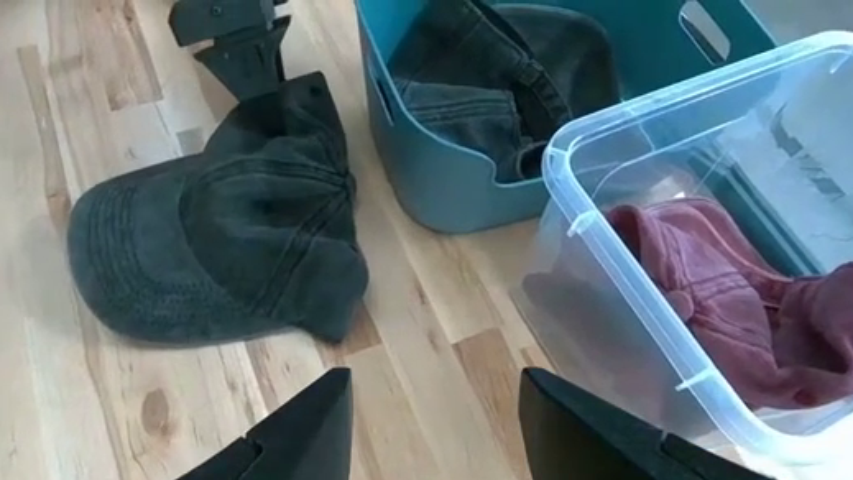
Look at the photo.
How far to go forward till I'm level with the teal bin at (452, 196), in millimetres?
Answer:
~259 mm
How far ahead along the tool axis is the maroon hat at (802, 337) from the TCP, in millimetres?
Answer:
~145 mm
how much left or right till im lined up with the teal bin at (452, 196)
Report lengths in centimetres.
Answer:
right 2.7 cm
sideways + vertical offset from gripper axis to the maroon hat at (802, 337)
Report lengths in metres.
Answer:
right 0.193 m, down 0.056 m
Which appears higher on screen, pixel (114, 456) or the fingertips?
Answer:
the fingertips
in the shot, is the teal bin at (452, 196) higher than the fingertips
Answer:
yes
